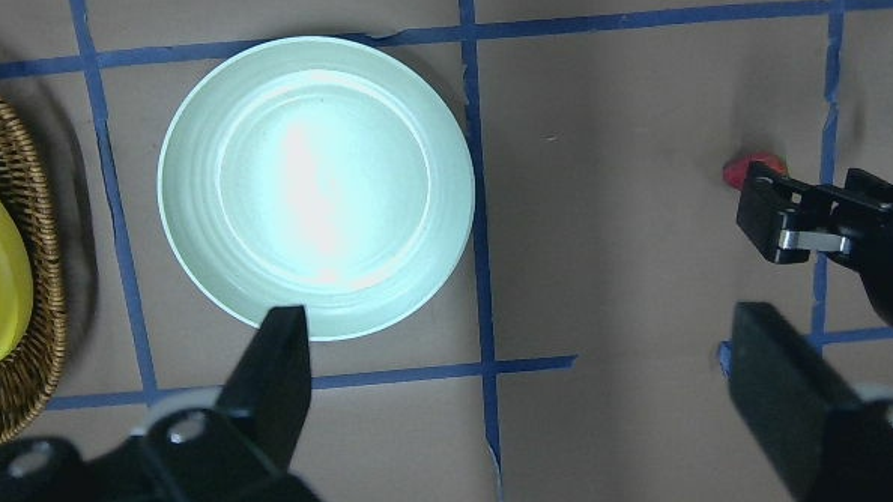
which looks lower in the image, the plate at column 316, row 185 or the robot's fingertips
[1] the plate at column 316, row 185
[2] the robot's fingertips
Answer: 2
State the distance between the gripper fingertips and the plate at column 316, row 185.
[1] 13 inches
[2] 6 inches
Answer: 1
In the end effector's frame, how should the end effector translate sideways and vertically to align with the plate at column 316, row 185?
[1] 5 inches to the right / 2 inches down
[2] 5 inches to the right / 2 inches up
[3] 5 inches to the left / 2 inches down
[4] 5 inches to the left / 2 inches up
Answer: 3
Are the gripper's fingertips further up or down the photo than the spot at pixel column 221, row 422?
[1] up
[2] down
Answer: 1
